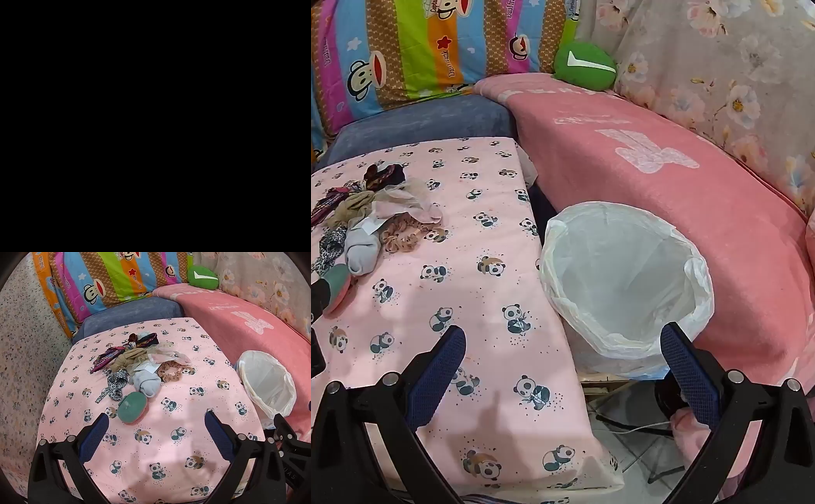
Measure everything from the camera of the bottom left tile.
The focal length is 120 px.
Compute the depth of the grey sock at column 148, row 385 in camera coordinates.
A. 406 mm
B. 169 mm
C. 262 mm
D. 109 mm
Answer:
C.
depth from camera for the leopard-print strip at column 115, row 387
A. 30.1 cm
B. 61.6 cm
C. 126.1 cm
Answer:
A.
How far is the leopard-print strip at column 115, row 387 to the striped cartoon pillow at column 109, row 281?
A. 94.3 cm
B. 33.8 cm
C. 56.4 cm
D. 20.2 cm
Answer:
A.
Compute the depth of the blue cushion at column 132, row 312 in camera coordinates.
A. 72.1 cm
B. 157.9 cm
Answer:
A.
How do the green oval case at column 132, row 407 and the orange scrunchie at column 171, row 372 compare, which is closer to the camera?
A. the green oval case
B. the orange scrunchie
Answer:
A.
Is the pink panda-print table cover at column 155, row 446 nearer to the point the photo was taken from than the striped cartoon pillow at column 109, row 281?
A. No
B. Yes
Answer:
B.
